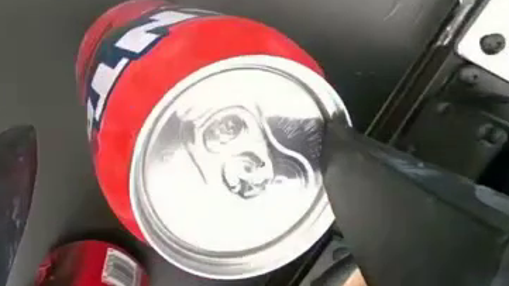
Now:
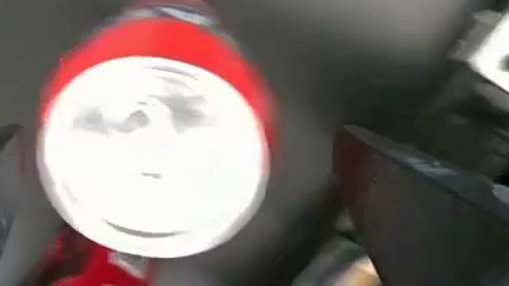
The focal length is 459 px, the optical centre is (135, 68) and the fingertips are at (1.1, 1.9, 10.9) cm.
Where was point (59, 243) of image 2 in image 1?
[48, 267]
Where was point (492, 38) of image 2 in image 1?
[474, 20]
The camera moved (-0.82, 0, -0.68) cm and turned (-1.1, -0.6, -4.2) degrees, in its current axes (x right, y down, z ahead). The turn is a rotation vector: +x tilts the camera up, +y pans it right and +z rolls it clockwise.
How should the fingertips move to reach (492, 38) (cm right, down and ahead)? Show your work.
In image 1: (474, 20)
Lens distortion: small
With the camera's turn undone = (474, 20) rotated by (1.1, 0.6, 4.2) degrees = (485, 36)
Disparity in x = 485 - 492 = -7 px, too small to triangulate
Estimated depth ≈ 19.5 cm
Right of the camera ≈ 15.4 cm
Down from the camera ≈ -1.3 cm
From the fingertips = (right, down, depth) - fingertips = (15.4, -1.3, 19.5) - (1.1, 1.9, 10.9) = (14.3, -3.2, 8.6) cm
Between the fingers? no
